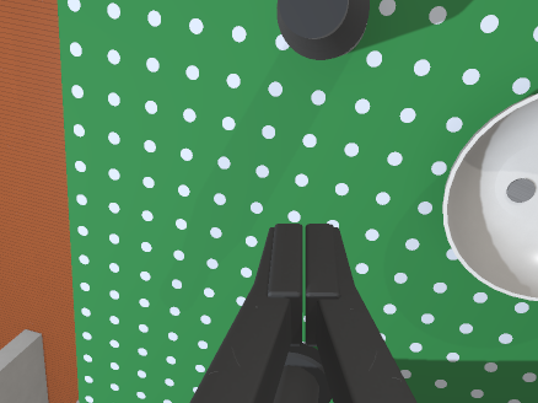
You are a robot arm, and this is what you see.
nearest to gripper (the bottle | the coin): The bottle
the spot at (362, 27) sideways distance from gripper: 1.2 in to the right
left or right from the gripper to the spot at (432, 334): Right
the spot at (474, 213) distance from fingertips: 10.8 in
gripper approach offset of the spot at (432, 334): 7.0 in
